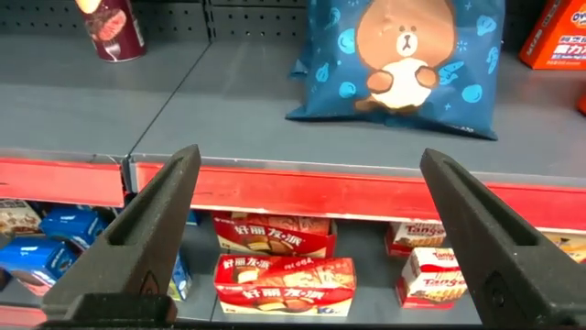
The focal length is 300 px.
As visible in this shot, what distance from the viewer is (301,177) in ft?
0.856

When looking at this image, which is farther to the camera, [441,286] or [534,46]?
[441,286]

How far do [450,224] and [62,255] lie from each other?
26.28 inches

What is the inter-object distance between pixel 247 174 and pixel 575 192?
11.03 inches

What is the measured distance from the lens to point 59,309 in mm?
61

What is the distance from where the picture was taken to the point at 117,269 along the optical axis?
6.9cm

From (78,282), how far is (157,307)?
0.80 inches

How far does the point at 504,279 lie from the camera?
0.075m

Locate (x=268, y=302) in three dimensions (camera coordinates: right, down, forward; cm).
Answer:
(-3.9, 25.2, 54.5)

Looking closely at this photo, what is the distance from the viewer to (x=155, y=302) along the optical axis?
62 millimetres

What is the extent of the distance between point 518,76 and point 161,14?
544 mm

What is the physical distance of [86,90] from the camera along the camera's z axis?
38.2 cm

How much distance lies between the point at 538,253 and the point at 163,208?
0.100 metres

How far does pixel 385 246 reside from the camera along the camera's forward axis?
675 mm

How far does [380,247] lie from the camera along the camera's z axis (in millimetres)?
673

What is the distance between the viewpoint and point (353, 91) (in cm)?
27.0

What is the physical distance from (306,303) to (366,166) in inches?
14.93

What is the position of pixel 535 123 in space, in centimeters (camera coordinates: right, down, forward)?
(26.2, -4.4, 31.6)

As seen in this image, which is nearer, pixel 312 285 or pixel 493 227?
pixel 493 227

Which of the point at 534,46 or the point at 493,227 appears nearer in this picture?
the point at 493,227

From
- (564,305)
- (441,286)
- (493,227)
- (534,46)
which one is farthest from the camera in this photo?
(441,286)

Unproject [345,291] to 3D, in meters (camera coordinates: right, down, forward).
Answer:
(0.095, 0.218, 0.511)

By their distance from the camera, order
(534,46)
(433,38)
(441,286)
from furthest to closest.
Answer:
(441,286) → (534,46) → (433,38)
